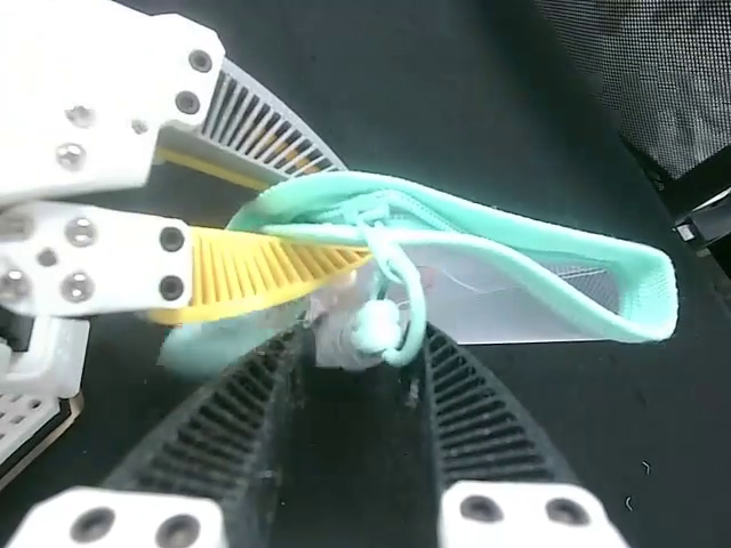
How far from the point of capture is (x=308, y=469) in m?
0.299

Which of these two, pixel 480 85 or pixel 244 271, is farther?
pixel 480 85

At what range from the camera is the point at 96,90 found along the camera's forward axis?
0.297 ft

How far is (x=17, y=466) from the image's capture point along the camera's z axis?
0.833 feet

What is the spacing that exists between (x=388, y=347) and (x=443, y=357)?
1.6 centimetres

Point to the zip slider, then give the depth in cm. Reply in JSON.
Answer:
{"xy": [371, 218], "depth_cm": 13.9}

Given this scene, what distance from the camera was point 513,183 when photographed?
0.443 metres

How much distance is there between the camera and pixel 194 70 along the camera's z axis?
0.375 ft

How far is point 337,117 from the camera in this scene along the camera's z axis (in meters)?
0.413

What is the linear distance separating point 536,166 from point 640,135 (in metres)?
0.321

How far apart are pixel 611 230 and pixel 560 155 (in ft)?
0.267

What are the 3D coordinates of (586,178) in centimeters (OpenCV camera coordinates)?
(20.9, -8.1, 47.8)

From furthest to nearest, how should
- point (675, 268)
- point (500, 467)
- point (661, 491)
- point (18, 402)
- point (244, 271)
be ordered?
point (675, 268) → point (661, 491) → point (18, 402) → point (244, 271) → point (500, 467)

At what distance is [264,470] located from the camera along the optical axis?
9.2 centimetres

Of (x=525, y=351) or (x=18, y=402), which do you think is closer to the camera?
(x=18, y=402)

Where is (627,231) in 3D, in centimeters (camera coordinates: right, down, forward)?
(24.0, -3.2, 46.6)

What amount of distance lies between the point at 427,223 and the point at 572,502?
0.077 meters

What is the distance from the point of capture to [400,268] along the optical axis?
5.02 inches
